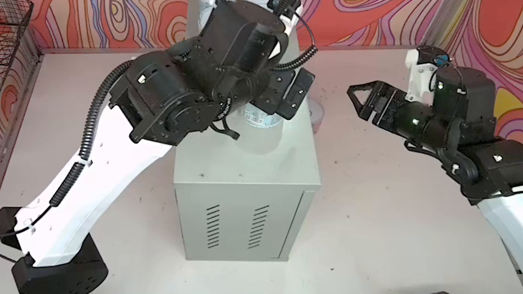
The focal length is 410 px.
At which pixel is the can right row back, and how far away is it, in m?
(316, 110), 1.025 m
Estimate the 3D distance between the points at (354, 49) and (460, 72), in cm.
75.1
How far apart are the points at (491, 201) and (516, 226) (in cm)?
3.5
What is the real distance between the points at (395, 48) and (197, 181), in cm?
95.5
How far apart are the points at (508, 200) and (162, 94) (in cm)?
40.6
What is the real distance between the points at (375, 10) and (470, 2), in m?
0.236
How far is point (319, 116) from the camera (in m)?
1.025
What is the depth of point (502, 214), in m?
0.467
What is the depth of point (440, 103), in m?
0.550
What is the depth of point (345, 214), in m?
0.911
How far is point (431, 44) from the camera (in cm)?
124.0
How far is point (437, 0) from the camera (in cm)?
116.4
